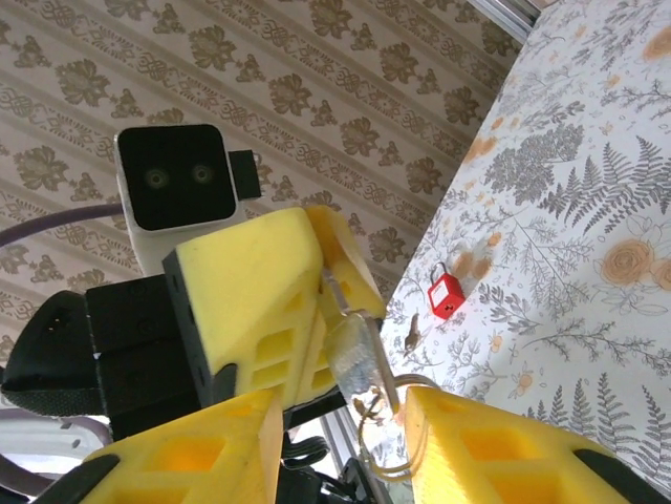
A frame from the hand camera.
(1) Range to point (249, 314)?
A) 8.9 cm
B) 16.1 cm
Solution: A)
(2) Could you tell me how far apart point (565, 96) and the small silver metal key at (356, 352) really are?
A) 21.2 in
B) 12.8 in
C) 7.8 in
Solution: A)
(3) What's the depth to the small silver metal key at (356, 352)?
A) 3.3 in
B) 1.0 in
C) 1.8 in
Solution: A)
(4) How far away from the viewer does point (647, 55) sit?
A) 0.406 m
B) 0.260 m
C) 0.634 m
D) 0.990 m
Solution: A)
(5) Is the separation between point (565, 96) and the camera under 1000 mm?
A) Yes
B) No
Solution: A)
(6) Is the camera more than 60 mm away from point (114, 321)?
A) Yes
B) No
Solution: A)
